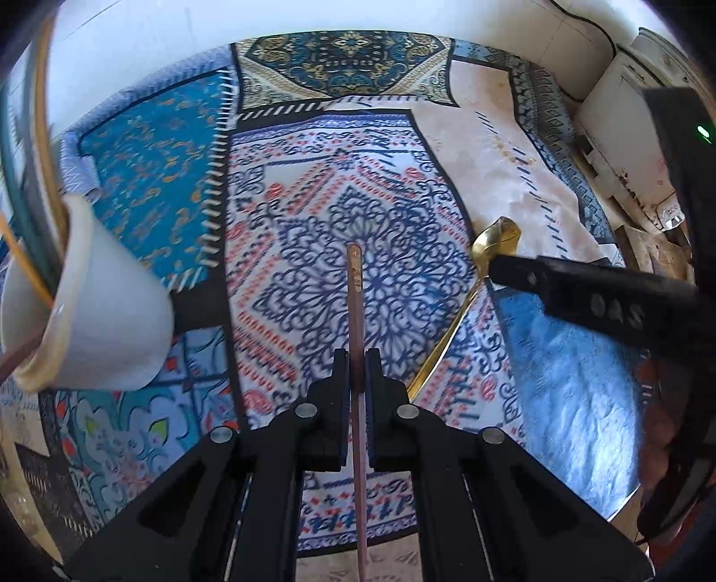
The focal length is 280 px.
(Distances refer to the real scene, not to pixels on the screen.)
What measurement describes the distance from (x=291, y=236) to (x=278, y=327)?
5.9cm

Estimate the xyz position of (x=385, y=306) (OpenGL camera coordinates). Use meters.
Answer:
(0.016, -0.011, -0.162)

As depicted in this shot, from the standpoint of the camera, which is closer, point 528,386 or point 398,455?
point 398,455

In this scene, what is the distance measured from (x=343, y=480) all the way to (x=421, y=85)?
375 millimetres

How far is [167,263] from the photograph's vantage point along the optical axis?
15.3 cm

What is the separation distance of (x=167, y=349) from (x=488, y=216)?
0.242m

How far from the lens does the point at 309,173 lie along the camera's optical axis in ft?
0.617

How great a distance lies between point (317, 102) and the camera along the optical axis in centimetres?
22.3

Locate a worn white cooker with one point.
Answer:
(627,148)

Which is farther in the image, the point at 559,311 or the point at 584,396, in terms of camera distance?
the point at 584,396

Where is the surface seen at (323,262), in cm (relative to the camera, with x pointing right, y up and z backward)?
(-2.1, 1.6, -16.7)

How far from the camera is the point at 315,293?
0.160m

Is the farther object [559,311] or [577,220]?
[577,220]

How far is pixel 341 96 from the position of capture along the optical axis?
228 mm

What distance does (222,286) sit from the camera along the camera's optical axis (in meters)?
0.154

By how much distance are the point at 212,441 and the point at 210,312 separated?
4.02 inches

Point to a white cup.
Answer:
(103,314)

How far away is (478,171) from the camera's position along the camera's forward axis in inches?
8.27

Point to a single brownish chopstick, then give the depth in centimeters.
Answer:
[355,305], 12.0 centimeters

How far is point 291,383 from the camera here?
14.1 cm

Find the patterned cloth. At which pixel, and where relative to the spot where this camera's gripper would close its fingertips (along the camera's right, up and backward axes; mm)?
(179,148), offset (-163, 163, -58)
